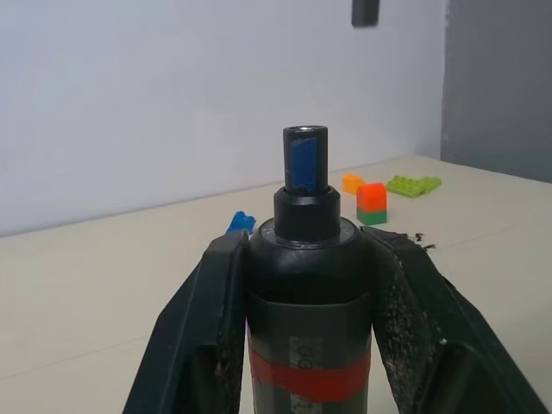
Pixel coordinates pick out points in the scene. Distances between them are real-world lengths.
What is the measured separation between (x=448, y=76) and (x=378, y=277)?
89.8 cm

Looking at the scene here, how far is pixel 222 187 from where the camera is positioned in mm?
662

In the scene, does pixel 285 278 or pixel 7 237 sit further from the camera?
pixel 7 237

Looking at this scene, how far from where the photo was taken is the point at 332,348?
7.9cm

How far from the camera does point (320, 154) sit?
0.078 m

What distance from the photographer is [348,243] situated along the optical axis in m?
0.081

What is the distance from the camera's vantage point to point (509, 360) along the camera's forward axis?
6.0cm

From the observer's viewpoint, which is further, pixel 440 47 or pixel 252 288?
pixel 440 47

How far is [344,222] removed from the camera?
8.9 centimetres

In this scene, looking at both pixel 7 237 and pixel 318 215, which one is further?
pixel 7 237

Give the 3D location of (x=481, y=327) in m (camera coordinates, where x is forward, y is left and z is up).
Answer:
(0.062, -0.039, -0.022)

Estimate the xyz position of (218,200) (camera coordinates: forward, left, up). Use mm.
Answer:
(623, 103, 15)

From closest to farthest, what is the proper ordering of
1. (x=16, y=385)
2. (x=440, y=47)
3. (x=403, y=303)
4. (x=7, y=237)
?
(x=403, y=303), (x=16, y=385), (x=7, y=237), (x=440, y=47)

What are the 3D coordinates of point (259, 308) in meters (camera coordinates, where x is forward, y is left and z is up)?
(0.081, 0.004, -0.024)

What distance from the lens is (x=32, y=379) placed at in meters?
0.252

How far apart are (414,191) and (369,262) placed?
0.504m

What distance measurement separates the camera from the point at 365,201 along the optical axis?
1.513 ft

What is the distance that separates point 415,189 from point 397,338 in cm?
52.5

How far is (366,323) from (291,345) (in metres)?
0.019

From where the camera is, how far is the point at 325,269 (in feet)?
0.252

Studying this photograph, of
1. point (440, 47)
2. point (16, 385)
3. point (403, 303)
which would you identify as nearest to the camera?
point (403, 303)

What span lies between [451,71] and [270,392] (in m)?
0.914

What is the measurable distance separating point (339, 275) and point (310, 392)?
3.1cm
